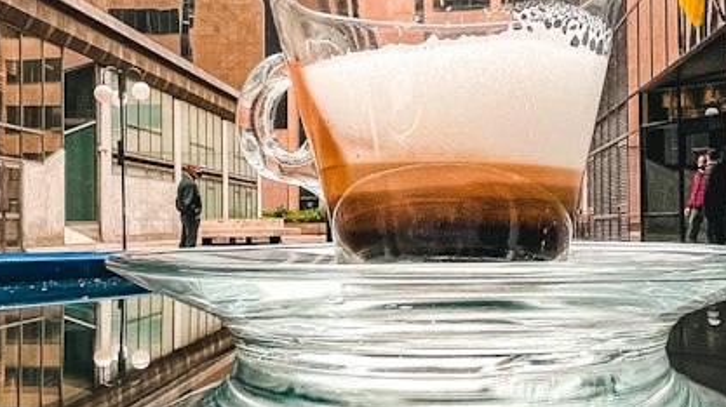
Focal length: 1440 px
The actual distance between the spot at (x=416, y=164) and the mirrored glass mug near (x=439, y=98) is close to two centimetres.
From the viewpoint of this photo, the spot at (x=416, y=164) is thirty-eight centimetres away.
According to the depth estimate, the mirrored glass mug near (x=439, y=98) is thirty-eight centimetres from the camera.
